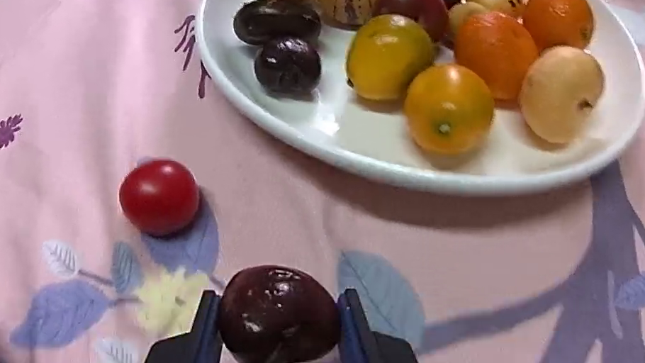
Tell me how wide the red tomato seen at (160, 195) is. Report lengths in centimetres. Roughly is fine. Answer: 3 centimetres or so.
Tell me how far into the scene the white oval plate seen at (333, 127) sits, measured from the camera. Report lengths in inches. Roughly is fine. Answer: It's roughly 8 inches from the lens.
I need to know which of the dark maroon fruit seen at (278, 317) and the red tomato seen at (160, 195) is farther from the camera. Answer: The red tomato is farther.
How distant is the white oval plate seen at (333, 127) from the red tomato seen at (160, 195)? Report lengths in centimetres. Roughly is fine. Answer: roughly 8 centimetres
